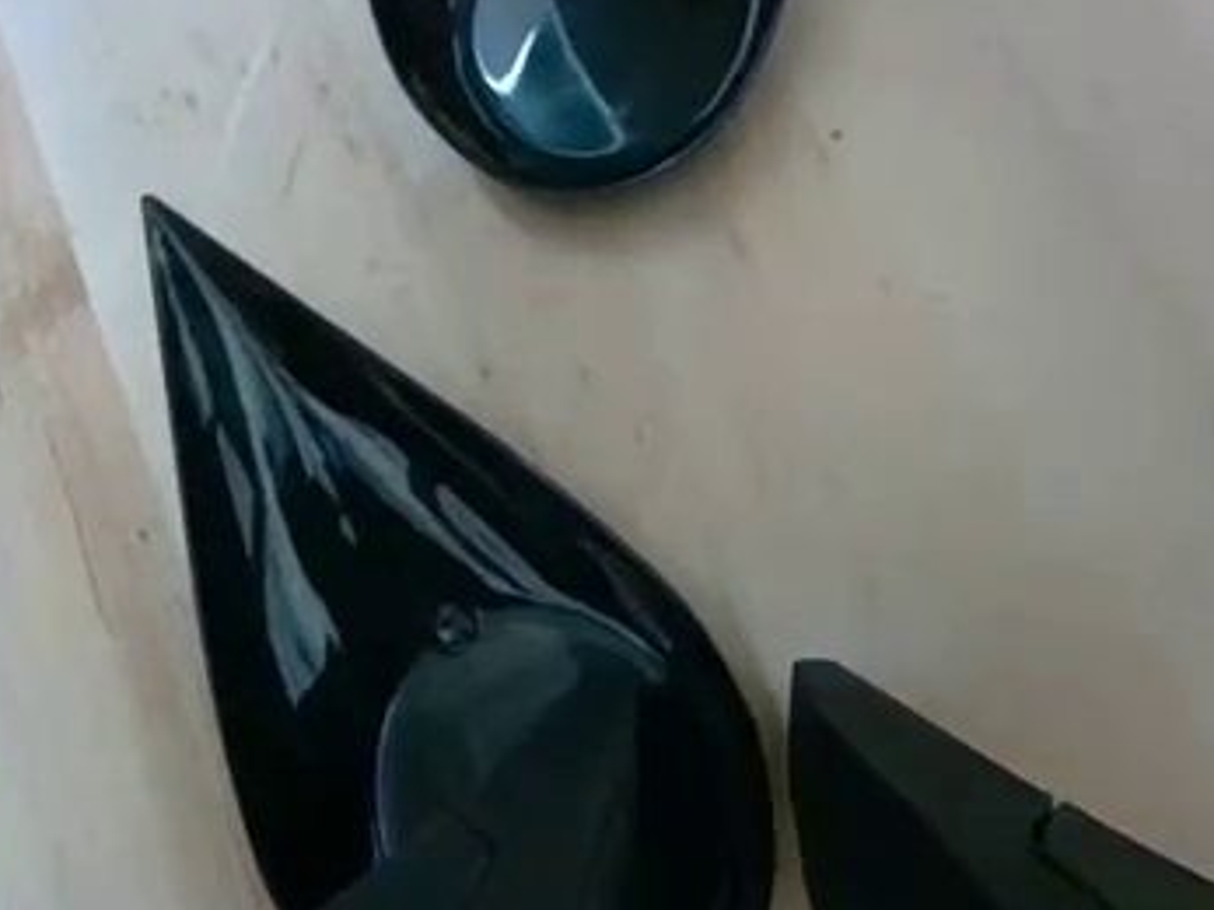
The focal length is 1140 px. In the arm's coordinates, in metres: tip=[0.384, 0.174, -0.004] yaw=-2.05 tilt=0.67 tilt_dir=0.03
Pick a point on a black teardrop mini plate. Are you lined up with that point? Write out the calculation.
Black teardrop mini plate: pixel (355, 502)
Spot straight below the gripper: (736, 725)
Gap right in the image: about -0.035 m
Gap up in the image: about 0.021 m
Image right, in the arm's axes = (cos(yaw), sin(yaw)) = (cos(-2.05), sin(-2.05)) = (-0.461, -0.887)
Image up, in the arm's axes = (-sin(yaw), cos(yaw)) = (0.887, -0.461)
Move = gap right * image right + gap up * image up = -0.035 * (-0.461, -0.887) + 0.021 * (0.887, -0.461) = (0.035, 0.021) m
New position = tip + move = (0.384, 0.174) + (0.035, 0.021) = (0.419, 0.195) m
Length of the move = sqrt(0.035^2 + 0.021^2) = 0.041 m
Lined up (within 0.02 m)? 0.041 >= 0.02, so no
